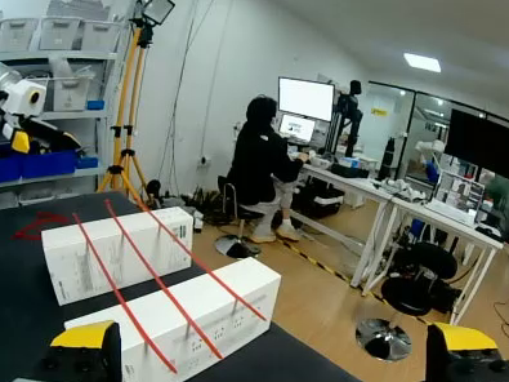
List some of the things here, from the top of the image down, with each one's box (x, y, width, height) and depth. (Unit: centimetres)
white plastic bin: [81, 21, 41, 32], 129.0 cm
white computer monitor: [278, 77, 56, 44], 235.1 cm
white computer monitor: [280, 114, 36, 29], 256.2 cm
white desk: [291, 164, 101, 124], 177.2 cm
black stool: [215, 176, 48, 83], 217.8 cm
white cardboard box: [41, 208, 152, 97], 33.4 cm
black stool: [356, 243, 101, 118], 119.4 cm

